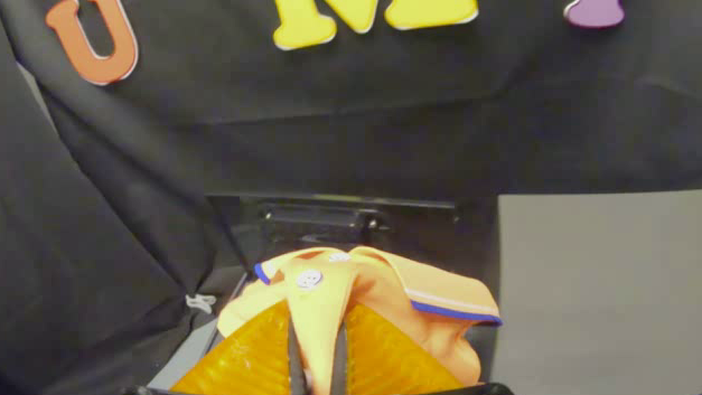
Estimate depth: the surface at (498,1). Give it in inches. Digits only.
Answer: 19.1
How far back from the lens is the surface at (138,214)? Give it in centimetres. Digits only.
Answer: 105.7
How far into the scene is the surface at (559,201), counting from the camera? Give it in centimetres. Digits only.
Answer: 35.4
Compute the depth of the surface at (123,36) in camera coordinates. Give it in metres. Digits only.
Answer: 0.615
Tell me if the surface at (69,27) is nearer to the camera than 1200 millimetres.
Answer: Yep
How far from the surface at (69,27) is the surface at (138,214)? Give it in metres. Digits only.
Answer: 0.721
